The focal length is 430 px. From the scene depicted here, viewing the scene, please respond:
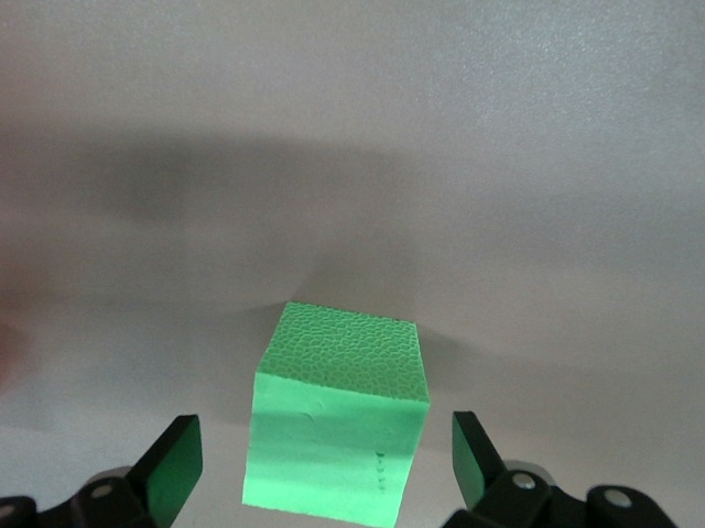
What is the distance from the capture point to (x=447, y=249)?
0.185 meters

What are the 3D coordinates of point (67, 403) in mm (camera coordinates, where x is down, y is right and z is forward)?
(73, -151, 222)

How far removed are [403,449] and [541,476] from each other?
0.173ft

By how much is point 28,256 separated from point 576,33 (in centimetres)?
25.0

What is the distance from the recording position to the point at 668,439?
8.38 inches

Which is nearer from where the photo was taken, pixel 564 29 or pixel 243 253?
pixel 564 29

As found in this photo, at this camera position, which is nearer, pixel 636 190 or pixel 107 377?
pixel 636 190

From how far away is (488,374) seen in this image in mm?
204

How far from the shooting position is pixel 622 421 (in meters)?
0.210

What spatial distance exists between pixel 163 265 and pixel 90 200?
0.041 meters

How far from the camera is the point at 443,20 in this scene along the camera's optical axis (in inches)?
6.13

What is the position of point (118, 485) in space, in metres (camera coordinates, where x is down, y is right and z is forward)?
(0.055, -0.059, 0.105)

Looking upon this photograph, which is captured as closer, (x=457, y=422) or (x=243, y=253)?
(x=457, y=422)

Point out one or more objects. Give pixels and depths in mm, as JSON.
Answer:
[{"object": "green block", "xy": [339, 424], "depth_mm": 145}]

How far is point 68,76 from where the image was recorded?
16.8 cm

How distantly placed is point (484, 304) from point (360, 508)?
99mm

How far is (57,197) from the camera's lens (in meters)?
0.185

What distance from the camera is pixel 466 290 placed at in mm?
190
